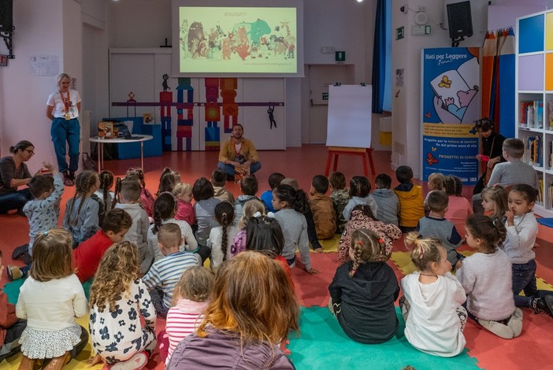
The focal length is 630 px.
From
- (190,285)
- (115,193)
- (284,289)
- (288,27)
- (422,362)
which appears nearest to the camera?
(284,289)

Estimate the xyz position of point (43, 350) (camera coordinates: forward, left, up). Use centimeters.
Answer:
(318, 118, -84)

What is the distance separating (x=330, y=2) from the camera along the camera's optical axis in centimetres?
1394

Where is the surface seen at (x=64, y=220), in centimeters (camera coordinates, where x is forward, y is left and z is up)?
(494, 168, -28)

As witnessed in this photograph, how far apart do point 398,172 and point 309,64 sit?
870 centimetres

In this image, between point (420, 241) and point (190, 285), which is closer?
point (190, 285)

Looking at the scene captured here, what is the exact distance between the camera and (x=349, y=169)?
1028cm

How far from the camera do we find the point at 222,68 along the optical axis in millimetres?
13125

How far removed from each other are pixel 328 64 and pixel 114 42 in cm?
474

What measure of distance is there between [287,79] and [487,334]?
1075cm

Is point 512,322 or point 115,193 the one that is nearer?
point 512,322

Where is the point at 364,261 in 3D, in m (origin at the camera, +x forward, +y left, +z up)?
(3.53, -0.50, -0.43)

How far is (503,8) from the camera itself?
870 centimetres

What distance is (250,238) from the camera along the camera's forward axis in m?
4.04

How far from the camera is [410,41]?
9.45 metres

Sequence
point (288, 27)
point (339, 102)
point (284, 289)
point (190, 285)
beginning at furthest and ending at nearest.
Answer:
point (288, 27) → point (339, 102) → point (190, 285) → point (284, 289)

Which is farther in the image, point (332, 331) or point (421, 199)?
point (421, 199)

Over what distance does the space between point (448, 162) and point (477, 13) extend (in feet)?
7.47

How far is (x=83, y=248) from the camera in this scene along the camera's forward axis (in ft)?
13.6

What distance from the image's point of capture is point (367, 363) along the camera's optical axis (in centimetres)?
338

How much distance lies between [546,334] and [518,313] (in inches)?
7.8

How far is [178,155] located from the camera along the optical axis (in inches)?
493

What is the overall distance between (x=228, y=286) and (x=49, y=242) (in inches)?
76.7
